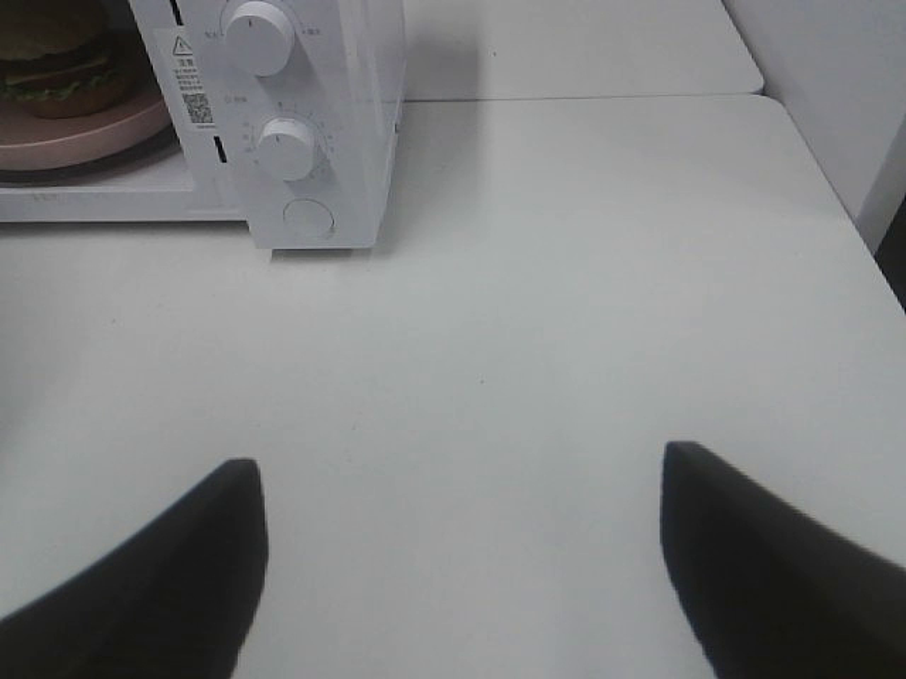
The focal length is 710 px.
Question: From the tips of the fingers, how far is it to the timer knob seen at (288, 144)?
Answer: 36.8 centimetres

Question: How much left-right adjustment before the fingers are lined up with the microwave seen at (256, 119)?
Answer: left: 11.6 centimetres

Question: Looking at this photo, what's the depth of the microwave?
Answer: 45.0 centimetres

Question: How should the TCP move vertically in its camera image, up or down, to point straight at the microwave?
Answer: up

